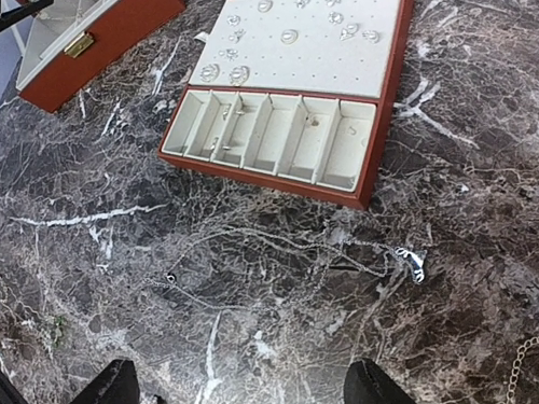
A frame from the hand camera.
Move the jaws to point at the flat cream slotted tray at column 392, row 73: how far each way?
Options: right 3.6 inches / up 2.5 inches | left 3.6 inches / up 2.5 inches | right 3.6 inches / down 2.5 inches | left 3.6 inches / down 2.5 inches
right 3.6 inches / up 2.5 inches
Measured only along the gripper's pointing direction, how far away from the fingertips is the flat cream slotted tray?
Options: 8.8 inches | 6.0 inches
6.0 inches
